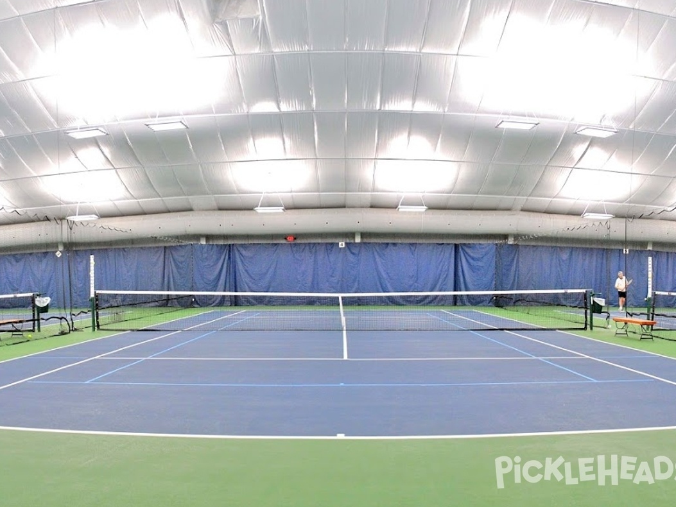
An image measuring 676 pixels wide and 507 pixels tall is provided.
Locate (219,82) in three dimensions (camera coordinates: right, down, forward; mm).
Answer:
(-3903, -5624, 14967)

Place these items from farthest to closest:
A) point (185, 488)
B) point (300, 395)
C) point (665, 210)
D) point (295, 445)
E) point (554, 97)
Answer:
point (665, 210) → point (554, 97) → point (300, 395) → point (295, 445) → point (185, 488)

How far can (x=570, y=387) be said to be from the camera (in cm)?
632

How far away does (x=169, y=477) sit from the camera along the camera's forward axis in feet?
11.7

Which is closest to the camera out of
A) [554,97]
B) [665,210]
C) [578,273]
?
[554,97]

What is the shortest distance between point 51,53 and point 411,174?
1330 centimetres

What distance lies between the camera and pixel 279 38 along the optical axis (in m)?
13.5

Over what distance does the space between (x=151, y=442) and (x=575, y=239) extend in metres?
23.6

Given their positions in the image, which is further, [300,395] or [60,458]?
[300,395]

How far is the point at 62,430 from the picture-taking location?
4663 mm

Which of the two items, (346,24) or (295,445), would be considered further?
(346,24)

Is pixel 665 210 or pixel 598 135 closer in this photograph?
pixel 598 135

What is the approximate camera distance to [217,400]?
578 cm

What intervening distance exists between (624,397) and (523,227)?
693 inches

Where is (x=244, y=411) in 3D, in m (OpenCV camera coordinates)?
(-1.09, 1.85, 5.31)

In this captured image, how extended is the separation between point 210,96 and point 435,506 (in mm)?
15111

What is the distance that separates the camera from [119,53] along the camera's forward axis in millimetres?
13875

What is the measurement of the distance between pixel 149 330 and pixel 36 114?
9426 mm

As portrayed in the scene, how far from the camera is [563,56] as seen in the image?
14.0 meters

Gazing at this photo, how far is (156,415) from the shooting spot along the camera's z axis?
16.9 feet

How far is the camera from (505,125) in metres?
14.0

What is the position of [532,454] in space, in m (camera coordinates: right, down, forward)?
(1.70, 1.76, 3.96)

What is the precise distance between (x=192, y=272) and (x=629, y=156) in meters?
20.8
